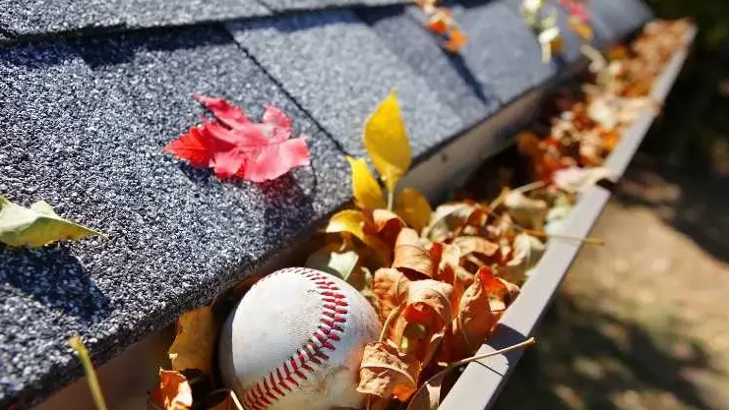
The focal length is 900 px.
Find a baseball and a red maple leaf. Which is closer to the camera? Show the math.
Baseball: at (296, 350), depth ≈ 39.0 cm
Red maple leaf: at (241, 144), depth ≈ 45.2 cm
Compare the depths: 39.0 < 45.2
Closer: baseball
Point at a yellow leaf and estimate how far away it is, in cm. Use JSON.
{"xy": [7, 214], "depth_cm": 34.3}
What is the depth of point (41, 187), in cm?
37.2
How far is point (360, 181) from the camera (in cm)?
47.6
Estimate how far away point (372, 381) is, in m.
0.390
